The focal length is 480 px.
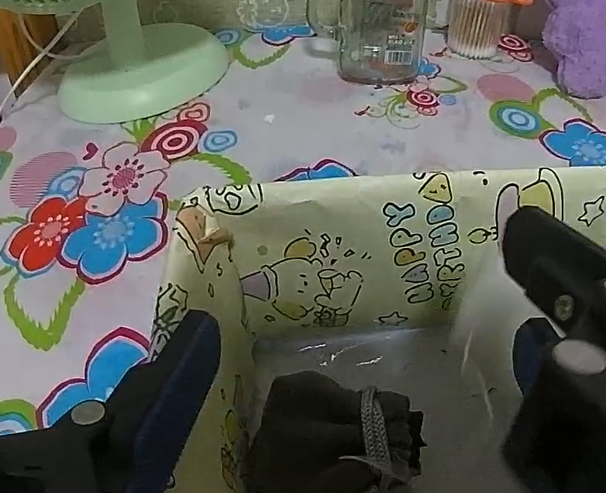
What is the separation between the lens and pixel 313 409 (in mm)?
164

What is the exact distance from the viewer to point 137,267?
26.9cm

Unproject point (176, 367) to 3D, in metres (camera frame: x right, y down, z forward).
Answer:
(-0.026, 0.024, 0.091)

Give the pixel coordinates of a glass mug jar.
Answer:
[379,8]

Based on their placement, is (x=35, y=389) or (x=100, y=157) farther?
(x=100, y=157)

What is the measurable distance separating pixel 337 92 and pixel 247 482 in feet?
1.054

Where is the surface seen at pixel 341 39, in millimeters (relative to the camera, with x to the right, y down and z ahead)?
(30, -177, 381)

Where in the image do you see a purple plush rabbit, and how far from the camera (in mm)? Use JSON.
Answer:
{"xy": [596, 4], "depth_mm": 340}

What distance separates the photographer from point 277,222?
6.62 inches

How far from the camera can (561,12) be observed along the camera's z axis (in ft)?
1.198

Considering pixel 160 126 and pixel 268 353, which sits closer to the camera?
pixel 268 353

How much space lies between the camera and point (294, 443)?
0.515ft

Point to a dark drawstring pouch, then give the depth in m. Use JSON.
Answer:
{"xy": [328, 442], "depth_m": 0.155}

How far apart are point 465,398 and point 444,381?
0.012 meters

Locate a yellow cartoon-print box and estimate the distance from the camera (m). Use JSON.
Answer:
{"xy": [359, 240], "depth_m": 0.174}

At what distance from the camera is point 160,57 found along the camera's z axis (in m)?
0.404

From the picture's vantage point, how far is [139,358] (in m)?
0.229

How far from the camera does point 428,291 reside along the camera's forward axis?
0.195 metres

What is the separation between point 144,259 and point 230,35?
31.3 cm

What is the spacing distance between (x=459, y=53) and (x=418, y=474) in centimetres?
41.3

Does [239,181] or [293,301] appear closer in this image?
[293,301]
